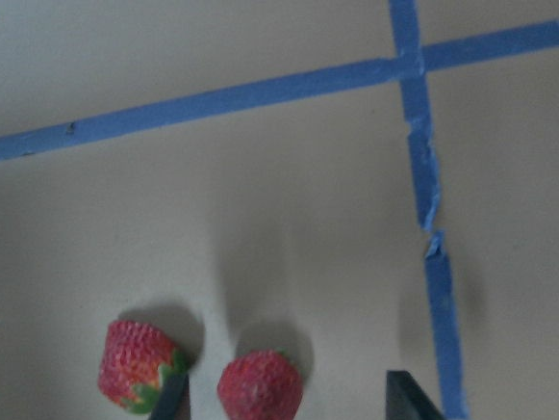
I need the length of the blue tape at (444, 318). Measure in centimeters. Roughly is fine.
7 cm
